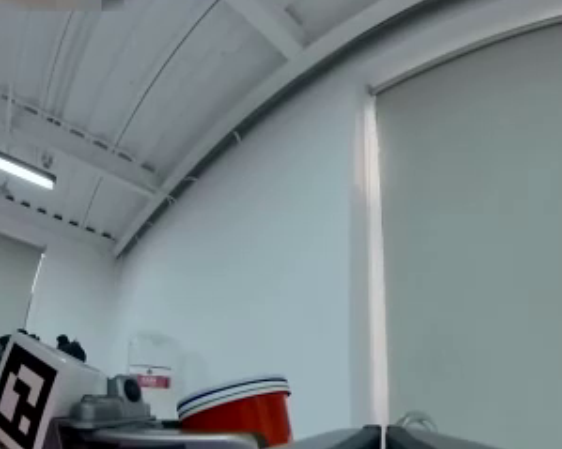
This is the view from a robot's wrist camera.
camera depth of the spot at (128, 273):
3.45 meters.
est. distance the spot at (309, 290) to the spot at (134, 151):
2.35 meters.
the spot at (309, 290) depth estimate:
0.94 meters.
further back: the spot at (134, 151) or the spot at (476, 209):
The spot at (134, 151).
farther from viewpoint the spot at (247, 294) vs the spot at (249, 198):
The spot at (249, 198).
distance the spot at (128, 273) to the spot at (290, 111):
2.81 meters.
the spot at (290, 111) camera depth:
1.73 meters.
